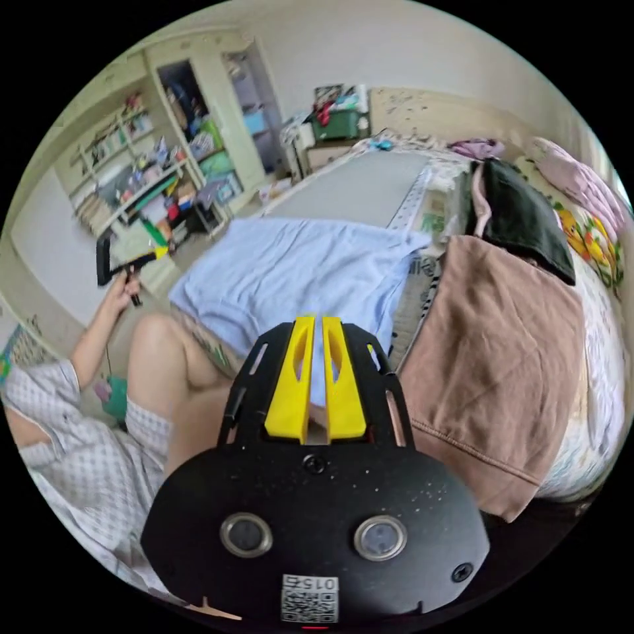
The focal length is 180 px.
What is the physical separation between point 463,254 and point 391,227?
0.237 m

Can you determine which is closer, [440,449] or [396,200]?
[440,449]

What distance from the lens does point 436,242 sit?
425 millimetres

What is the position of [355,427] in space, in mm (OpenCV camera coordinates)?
(14, 37, 58)

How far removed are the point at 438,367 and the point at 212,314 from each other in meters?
0.493

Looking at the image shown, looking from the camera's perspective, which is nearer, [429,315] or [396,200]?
[429,315]

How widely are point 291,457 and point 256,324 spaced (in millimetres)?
352

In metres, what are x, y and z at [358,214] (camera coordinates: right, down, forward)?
(0.135, -0.335, 0.525)

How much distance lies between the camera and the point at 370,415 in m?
0.061

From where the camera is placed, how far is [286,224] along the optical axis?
0.576m

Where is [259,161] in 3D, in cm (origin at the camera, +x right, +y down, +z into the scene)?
(-84.4, -233.8, 207.4)

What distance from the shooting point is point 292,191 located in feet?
2.496

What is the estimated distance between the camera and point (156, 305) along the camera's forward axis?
5.090ft

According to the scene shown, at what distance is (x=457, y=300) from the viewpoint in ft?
0.855

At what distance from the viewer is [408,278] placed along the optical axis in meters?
0.386

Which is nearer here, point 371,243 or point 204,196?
point 371,243

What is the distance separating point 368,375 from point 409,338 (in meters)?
0.284

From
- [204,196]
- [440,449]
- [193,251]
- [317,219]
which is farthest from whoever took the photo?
[193,251]

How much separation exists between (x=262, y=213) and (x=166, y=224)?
7.042 feet

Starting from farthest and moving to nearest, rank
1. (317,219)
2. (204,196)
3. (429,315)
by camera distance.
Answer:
1. (204,196)
2. (317,219)
3. (429,315)

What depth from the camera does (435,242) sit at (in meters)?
0.427

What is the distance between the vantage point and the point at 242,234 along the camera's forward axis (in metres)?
0.616

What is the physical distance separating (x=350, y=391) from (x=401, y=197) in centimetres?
76.8
